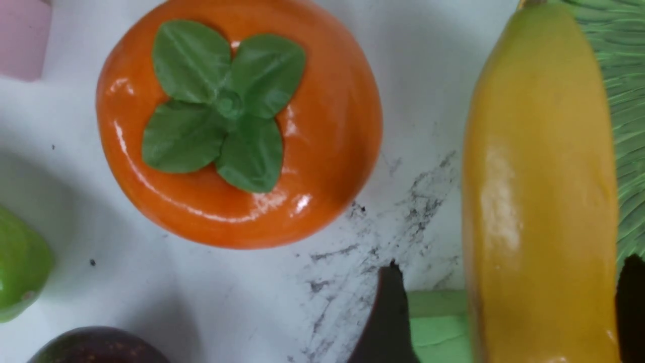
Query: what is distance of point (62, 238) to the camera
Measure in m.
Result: Close to 0.201m.
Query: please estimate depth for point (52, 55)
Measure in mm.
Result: Roughly 203mm.
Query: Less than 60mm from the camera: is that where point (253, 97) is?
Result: no
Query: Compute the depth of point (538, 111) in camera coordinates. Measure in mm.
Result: I'd estimate 96mm.
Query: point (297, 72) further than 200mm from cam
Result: no
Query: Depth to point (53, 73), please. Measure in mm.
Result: The depth is 203mm.
